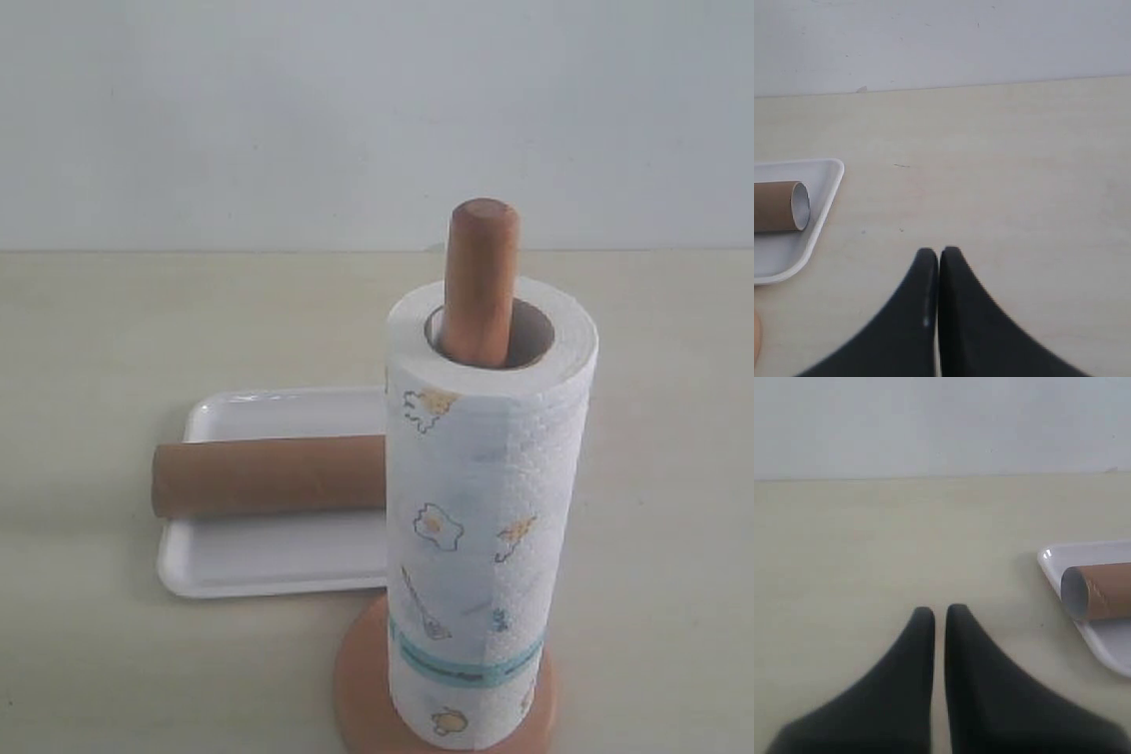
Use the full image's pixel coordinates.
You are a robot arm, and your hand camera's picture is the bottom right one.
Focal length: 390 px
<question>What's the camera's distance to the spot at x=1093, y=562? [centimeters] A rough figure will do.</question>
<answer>about 46 cm</answer>
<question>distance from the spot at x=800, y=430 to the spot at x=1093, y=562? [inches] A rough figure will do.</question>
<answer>about 19 in</answer>
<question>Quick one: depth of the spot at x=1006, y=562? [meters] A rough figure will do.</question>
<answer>about 0.46 m</answer>
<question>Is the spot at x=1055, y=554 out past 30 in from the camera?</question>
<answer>no</answer>
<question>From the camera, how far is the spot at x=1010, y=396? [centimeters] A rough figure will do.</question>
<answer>about 61 cm</answer>
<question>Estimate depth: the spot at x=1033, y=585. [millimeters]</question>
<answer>about 426 mm</answer>
